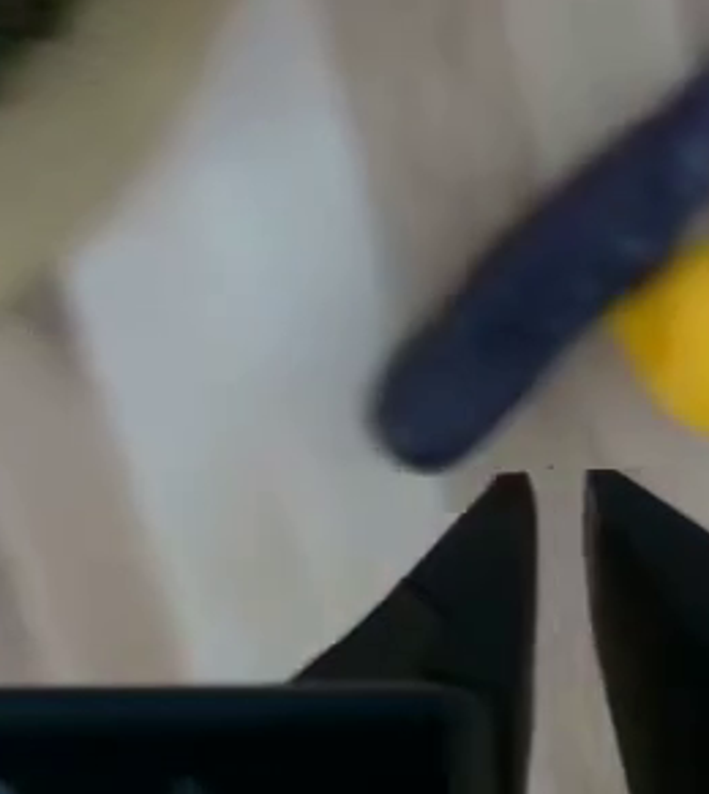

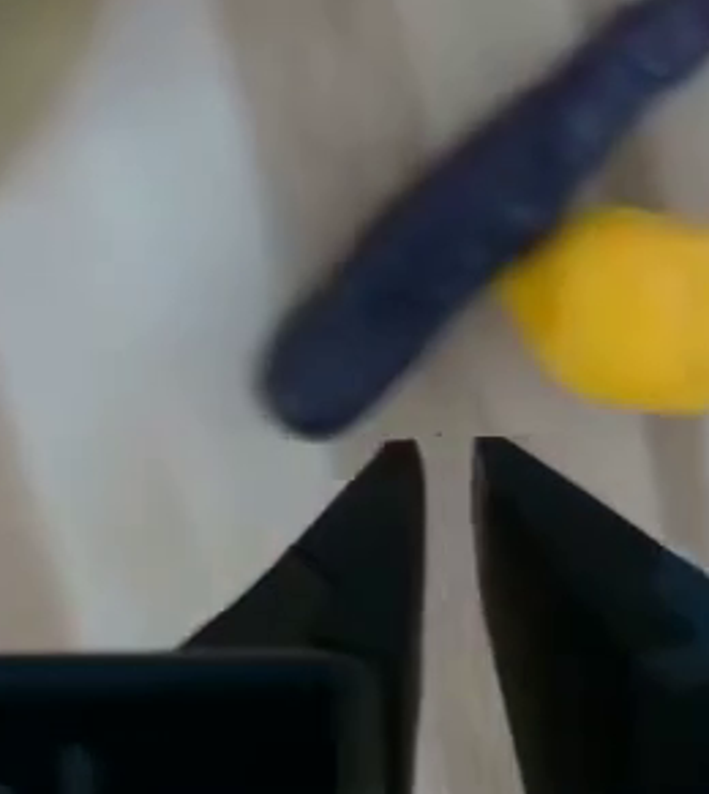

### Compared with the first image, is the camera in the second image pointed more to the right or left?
right

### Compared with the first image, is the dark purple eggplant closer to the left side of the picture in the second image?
yes

